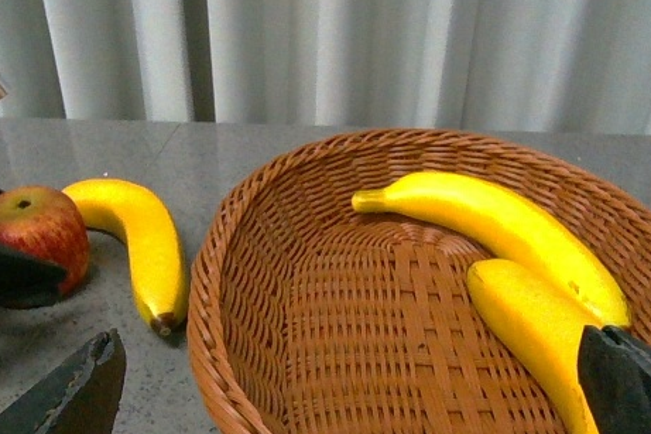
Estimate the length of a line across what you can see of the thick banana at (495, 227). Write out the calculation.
Physical size ~ 15.5 cm
Opposite edges: (394, 182), (616, 282)
Size in pixels = sqrt((616 - 394)**2 + (282 - 182)**2) = 243 px
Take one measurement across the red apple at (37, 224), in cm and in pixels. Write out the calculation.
Physical size ~ 6.8 cm
Opposite edges: (0, 194), (86, 265)
Size in pixels = sqrt((86 - 0)**2 + (265 - 194)**2) = 112 px
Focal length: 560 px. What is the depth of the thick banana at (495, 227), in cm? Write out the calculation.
Distance from the camera = focal length * physical size / size in pixels = 560 * 15.5 / 243 = 35.7 cm
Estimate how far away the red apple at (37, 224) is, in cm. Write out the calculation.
Distance from the camera = focal length * physical size / size in pixels = 560 * 6.8 / 112 = 34.0 cm
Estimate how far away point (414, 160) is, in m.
0.420
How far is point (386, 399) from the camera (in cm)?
27.3
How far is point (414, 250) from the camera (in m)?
0.382
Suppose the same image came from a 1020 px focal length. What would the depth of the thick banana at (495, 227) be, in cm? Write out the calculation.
Distance from the camera = focal length * physical size / size in pixels = 1020 * 15.5 / 243 = 65.1 cm
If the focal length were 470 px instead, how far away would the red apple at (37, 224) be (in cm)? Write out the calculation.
Distance from the camera = focal length * physical size / size in pixels = 470 * 6.8 / 112 = 28.5 cm
